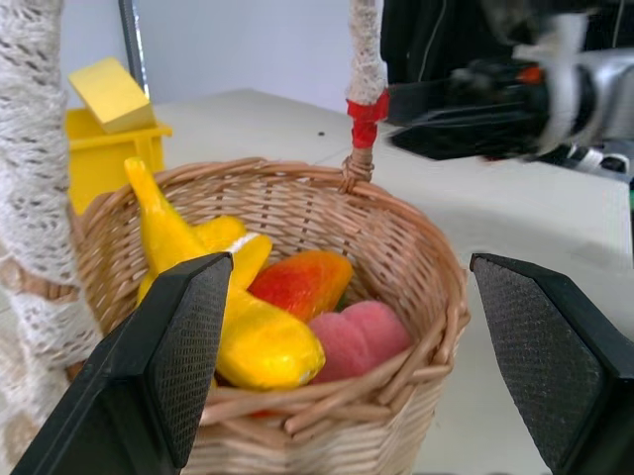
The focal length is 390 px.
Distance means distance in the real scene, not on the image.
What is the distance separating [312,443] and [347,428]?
1.3 centimetres

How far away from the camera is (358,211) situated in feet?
0.863

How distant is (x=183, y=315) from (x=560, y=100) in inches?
8.90

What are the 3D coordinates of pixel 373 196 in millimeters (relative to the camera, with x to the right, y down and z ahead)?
(36, -27, 253)

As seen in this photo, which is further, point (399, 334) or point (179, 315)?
point (399, 334)

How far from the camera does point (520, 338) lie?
81 mm

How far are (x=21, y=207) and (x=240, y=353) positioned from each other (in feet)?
0.250

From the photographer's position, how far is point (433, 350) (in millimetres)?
144

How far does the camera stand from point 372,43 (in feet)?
0.647

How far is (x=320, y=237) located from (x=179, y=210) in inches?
3.91

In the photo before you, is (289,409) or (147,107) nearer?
(289,409)

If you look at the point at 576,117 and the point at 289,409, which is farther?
the point at 576,117

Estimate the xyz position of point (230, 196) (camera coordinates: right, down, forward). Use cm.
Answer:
(-6.1, -3.0, 27.5)

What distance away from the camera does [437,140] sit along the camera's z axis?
0.208 metres

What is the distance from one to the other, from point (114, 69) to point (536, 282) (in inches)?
17.36

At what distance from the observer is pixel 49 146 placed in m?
0.087

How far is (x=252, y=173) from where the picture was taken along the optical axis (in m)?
0.268

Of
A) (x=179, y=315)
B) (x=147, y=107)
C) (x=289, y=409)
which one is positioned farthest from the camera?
(x=147, y=107)

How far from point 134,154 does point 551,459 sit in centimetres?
41.9

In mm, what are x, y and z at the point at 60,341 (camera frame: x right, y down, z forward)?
(-71, 29, 107)

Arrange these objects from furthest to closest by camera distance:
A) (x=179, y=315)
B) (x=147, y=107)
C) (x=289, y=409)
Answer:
(x=147, y=107), (x=289, y=409), (x=179, y=315)

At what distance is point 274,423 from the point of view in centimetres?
11.8

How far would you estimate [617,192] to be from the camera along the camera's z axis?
0.571 metres
